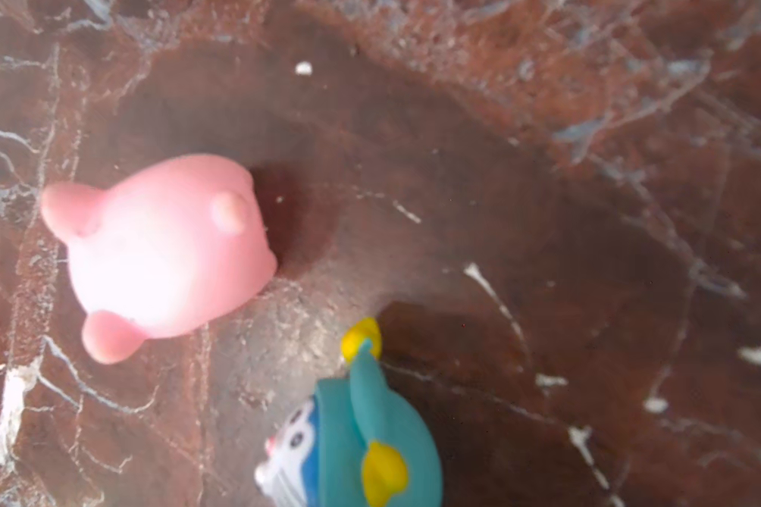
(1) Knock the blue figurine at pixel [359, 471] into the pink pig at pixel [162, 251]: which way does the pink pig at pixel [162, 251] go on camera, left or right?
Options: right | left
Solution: left
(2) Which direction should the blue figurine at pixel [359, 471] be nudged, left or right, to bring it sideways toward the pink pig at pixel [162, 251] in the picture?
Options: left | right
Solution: left
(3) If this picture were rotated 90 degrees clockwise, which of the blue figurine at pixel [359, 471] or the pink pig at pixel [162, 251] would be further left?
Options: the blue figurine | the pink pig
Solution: the blue figurine
